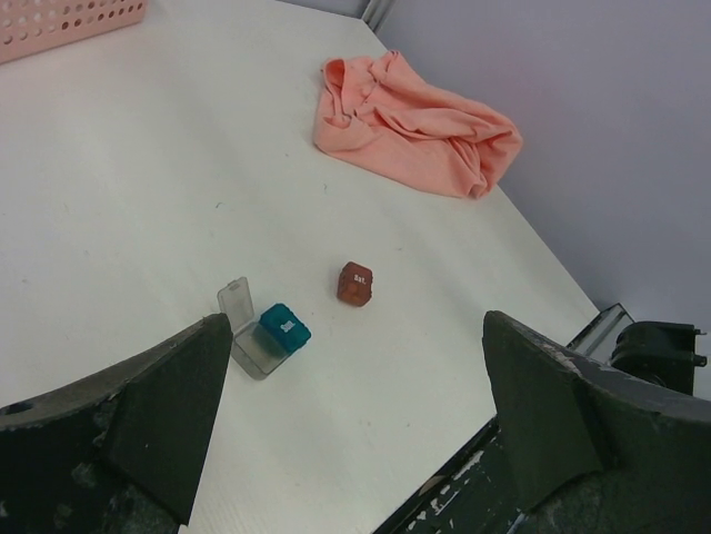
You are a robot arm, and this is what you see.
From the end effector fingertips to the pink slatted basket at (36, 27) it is 17.1in.
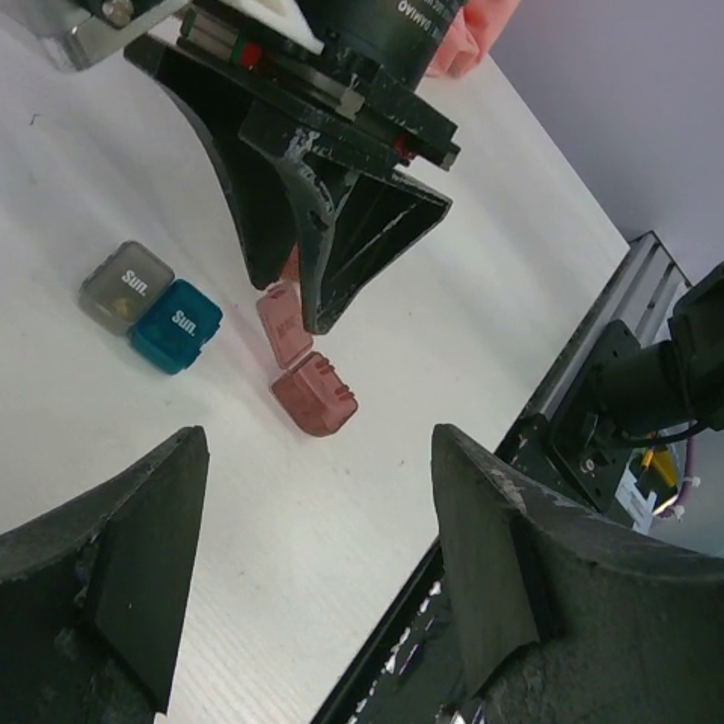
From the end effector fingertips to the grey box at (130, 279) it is 6.0in.
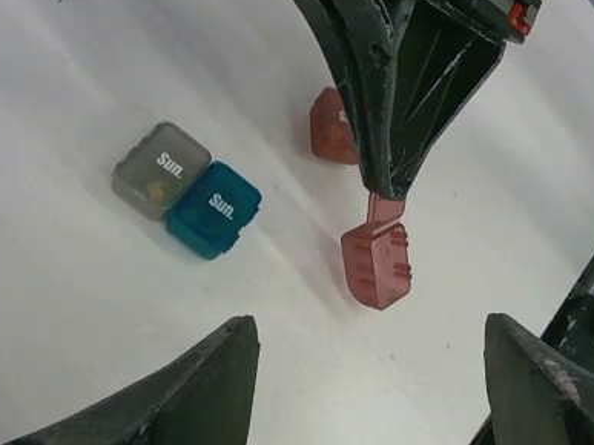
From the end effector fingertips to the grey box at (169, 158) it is 6.1in.
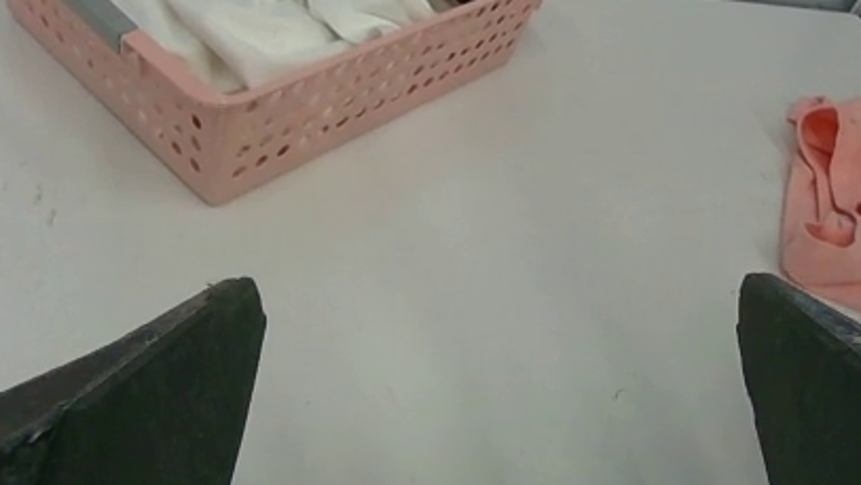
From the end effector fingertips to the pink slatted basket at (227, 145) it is 11.4in.
